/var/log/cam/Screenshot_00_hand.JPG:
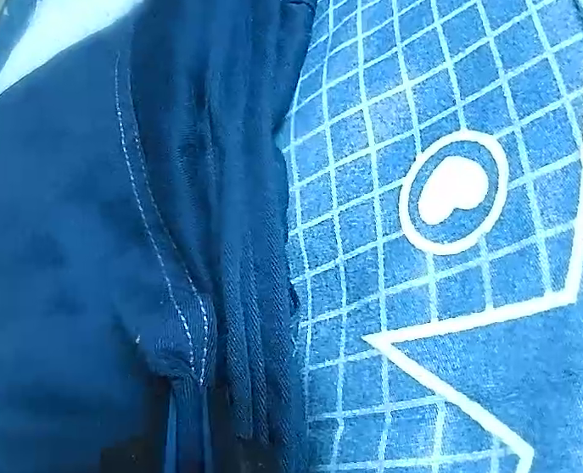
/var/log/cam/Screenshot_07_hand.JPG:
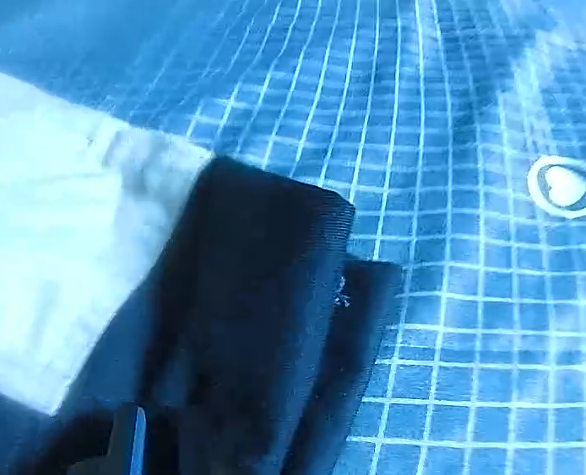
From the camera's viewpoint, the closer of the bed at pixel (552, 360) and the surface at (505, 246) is the bed at pixel (552, 360).
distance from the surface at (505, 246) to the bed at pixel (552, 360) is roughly 4 cm
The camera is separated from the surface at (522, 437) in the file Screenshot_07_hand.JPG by 13 cm.
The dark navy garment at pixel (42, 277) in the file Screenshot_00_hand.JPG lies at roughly 16 cm from the camera.
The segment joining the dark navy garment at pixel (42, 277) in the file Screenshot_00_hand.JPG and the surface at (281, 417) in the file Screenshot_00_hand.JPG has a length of 10 cm.
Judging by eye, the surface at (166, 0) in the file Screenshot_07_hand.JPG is 34 cm from the camera.
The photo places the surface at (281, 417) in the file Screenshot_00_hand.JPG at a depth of 11 cm.
